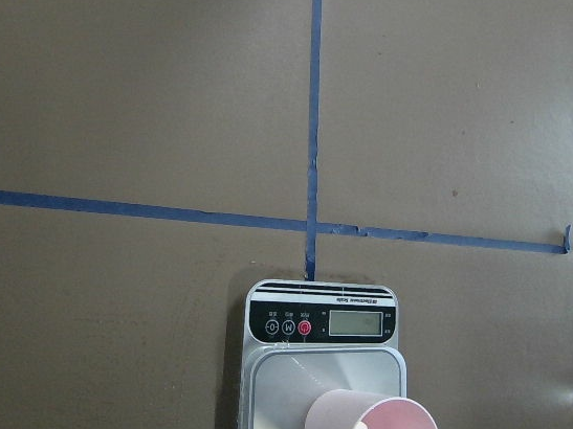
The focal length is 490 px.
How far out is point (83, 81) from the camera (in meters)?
0.386

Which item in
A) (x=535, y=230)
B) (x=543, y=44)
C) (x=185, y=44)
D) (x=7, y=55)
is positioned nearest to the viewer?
(x=7, y=55)

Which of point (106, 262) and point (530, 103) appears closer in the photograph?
point (106, 262)

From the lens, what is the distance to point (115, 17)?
402mm

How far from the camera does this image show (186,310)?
0.397m

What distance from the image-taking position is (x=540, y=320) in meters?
0.546

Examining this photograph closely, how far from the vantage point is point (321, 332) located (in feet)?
1.379

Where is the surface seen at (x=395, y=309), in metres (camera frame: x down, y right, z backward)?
(0.088, 0.101, -0.452)

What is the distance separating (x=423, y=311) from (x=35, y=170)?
0.370 meters

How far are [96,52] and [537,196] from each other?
1.616 ft

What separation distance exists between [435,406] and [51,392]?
34.4cm

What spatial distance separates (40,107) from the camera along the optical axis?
37.2cm

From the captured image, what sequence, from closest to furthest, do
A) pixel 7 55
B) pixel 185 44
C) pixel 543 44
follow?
pixel 7 55 < pixel 185 44 < pixel 543 44

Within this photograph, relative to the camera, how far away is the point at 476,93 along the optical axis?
0.549 meters

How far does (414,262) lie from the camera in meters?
0.489

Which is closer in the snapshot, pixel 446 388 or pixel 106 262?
pixel 106 262

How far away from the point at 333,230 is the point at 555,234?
29.6 cm

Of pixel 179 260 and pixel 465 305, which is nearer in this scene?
pixel 179 260

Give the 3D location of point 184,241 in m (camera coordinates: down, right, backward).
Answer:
(0.022, -0.084, -0.403)

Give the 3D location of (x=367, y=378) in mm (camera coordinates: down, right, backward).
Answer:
(140, 69, -417)

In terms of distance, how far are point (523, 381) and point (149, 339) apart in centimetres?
39.9

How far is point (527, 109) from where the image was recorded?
0.578 meters

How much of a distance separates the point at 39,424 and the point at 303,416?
19.4 centimetres
